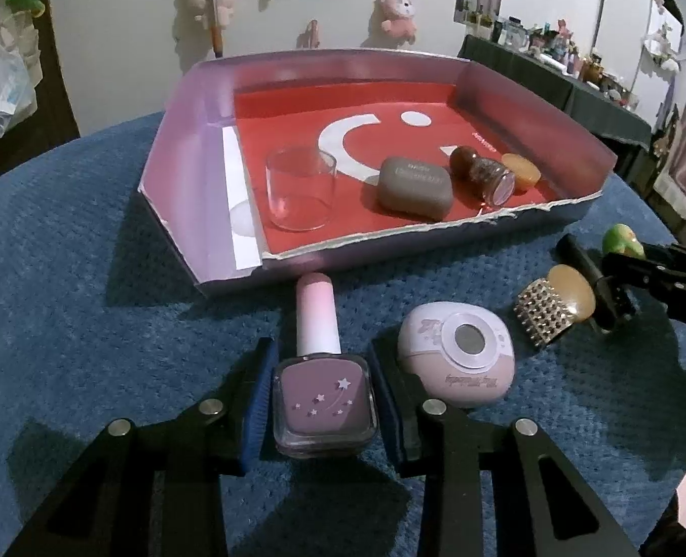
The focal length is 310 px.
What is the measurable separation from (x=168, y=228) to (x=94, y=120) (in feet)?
4.649

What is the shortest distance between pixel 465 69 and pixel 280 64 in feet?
0.723

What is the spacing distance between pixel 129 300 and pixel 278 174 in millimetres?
103

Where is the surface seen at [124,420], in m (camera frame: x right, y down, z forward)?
(-0.056, 0.038, 0.061)

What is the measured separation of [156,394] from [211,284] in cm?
5.5

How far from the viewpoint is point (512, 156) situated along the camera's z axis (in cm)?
22.7

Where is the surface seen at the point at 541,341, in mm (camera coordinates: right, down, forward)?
(97, 31, 128)

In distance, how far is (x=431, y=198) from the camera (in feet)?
0.579

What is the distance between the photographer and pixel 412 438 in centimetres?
7.0

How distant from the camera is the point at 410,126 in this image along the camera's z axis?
280mm

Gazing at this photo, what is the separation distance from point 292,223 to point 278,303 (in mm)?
48

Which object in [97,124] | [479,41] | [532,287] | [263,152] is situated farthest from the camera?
[479,41]

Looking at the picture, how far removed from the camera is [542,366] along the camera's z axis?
13.2 centimetres

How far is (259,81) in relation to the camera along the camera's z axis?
24.9 cm

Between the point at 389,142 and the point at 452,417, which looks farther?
the point at 389,142

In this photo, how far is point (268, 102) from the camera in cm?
25.7

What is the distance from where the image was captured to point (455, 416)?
0.073 metres

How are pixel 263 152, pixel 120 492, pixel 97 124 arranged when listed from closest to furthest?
1. pixel 120 492
2. pixel 263 152
3. pixel 97 124

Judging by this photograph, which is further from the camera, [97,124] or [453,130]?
[97,124]

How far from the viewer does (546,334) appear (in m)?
0.126

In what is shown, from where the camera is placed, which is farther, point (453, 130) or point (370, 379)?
point (453, 130)

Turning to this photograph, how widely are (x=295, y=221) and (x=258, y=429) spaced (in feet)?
0.378

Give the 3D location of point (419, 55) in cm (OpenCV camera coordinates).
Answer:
(8.9, -24.2, 27.3)
